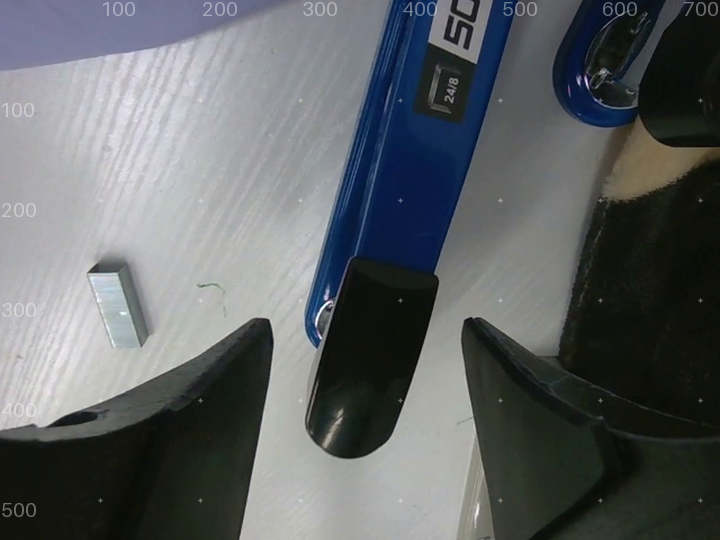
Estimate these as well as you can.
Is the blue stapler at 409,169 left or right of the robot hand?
right
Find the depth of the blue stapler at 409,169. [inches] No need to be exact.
about 5 inches
